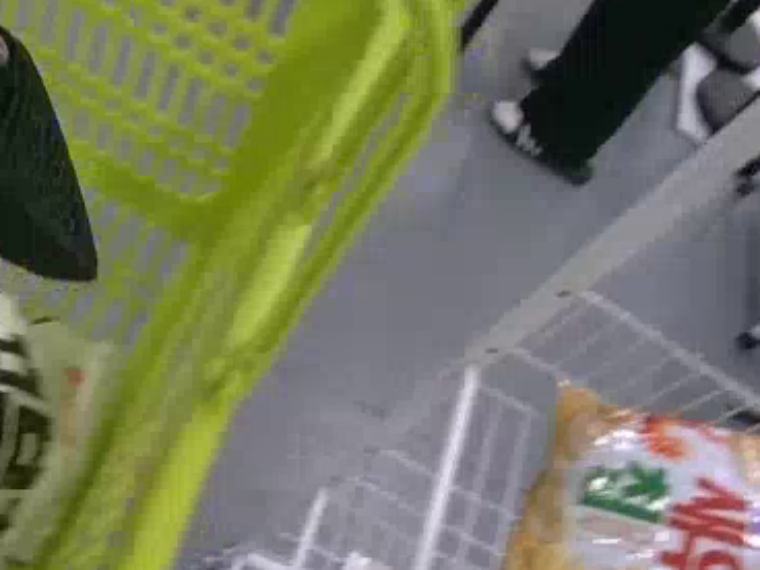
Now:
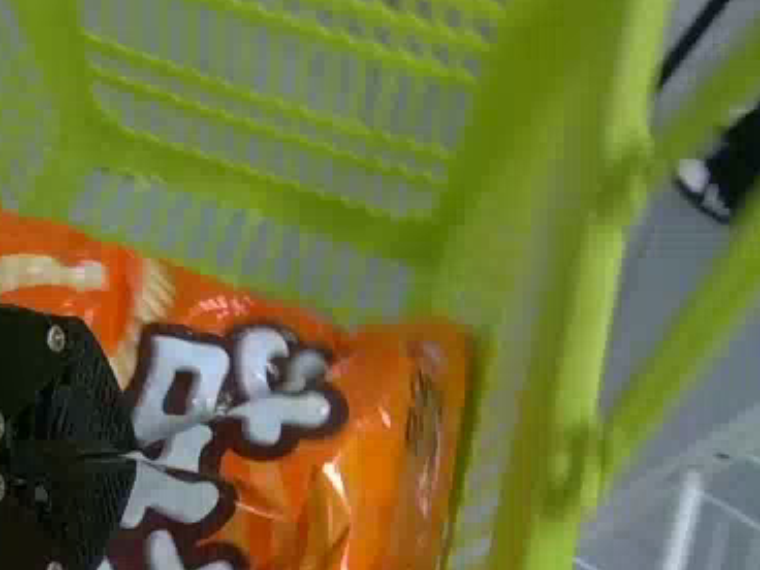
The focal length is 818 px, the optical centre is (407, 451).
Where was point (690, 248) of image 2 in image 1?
[506, 185]
